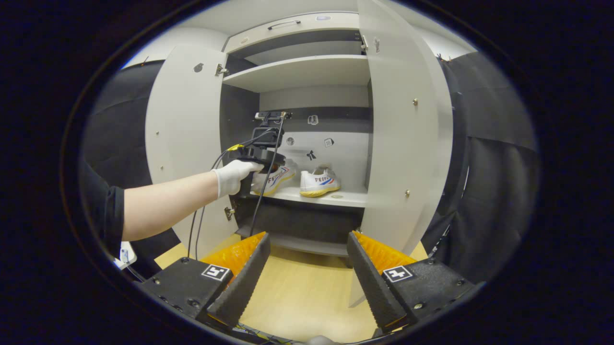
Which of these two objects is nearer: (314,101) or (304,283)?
(304,283)

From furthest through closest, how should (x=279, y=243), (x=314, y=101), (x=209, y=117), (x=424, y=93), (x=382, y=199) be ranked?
(x=314, y=101)
(x=279, y=243)
(x=209, y=117)
(x=382, y=199)
(x=424, y=93)

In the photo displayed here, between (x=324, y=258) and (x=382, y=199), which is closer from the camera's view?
(x=382, y=199)

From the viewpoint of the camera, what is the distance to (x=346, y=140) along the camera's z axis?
1.933ft

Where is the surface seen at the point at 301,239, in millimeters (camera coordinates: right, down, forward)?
(-27, 256, 510)

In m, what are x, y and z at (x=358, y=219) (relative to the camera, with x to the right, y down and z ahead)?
(0.211, 0.207, 0.609)

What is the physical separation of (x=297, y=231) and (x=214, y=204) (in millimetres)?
320

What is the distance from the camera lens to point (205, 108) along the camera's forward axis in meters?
0.344

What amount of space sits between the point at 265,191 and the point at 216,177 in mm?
184

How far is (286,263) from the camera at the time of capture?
0.513 metres

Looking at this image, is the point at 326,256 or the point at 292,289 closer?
the point at 292,289

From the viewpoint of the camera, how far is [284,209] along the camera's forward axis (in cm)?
69.9

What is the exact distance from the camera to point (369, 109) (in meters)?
0.500

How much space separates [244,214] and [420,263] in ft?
2.096

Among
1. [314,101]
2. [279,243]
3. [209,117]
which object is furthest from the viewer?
[314,101]

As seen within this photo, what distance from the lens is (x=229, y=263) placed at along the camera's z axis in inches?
3.32

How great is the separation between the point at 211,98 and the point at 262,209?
580mm

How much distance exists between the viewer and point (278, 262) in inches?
20.35

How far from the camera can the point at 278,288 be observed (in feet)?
1.263

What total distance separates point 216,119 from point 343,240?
2.088ft

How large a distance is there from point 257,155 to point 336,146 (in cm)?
36.6

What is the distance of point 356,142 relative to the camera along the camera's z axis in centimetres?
58.1

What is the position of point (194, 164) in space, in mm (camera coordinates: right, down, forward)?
(-327, -40, 350)
